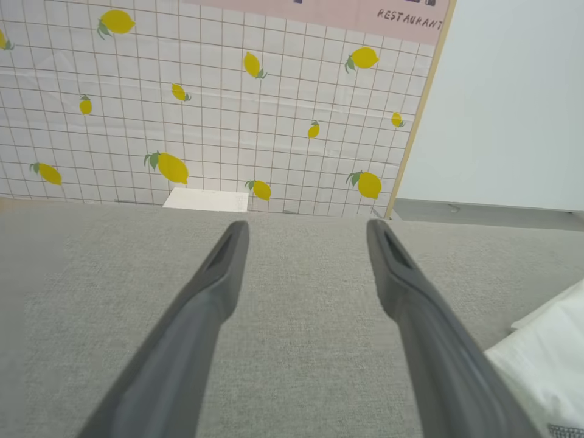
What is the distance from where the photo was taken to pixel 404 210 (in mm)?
1230

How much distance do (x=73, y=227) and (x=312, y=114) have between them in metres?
0.636

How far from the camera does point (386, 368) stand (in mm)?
221

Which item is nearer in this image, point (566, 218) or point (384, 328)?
point (384, 328)

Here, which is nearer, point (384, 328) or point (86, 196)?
point (384, 328)

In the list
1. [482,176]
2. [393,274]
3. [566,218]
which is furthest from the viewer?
[566,218]

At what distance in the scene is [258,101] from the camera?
30.71 inches

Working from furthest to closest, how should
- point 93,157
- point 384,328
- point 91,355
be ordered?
point 93,157 > point 384,328 > point 91,355

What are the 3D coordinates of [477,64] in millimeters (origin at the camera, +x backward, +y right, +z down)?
(-941, 611, -509)

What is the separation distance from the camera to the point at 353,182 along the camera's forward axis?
36.61 inches

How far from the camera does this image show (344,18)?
696mm

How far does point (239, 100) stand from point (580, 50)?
117.3 centimetres

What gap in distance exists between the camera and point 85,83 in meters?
0.719

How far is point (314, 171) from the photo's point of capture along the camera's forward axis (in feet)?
2.949

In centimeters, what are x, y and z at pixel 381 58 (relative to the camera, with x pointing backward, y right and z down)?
(-75.1, 23.0, -41.6)

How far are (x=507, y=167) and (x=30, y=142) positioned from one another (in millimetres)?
1609

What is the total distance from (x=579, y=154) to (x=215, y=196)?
4.721 ft

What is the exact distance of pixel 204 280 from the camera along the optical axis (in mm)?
89

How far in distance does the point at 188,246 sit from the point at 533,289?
379 millimetres

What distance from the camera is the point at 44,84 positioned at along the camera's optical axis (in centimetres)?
71.1

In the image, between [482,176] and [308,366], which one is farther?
[482,176]

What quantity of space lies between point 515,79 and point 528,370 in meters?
1.149

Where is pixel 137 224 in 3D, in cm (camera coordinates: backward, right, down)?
(-35.7, -18.4, 0.6)
